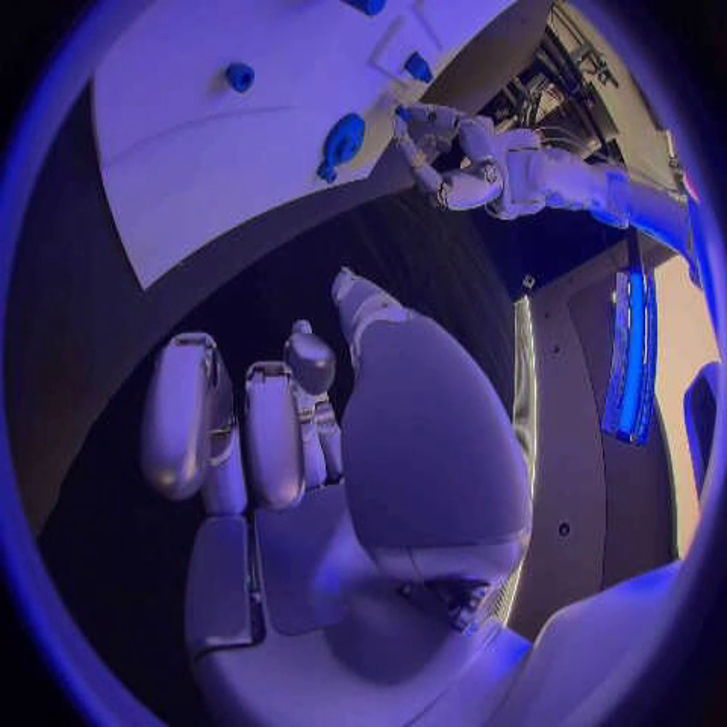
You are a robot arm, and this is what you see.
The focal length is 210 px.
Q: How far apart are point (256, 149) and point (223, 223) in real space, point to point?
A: My estimate is 6.9 cm.
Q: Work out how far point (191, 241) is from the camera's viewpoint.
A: That's 13.6 cm.
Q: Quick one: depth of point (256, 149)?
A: Somewhere near 12.2 cm.
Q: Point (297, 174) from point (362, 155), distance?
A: ~13.3 cm
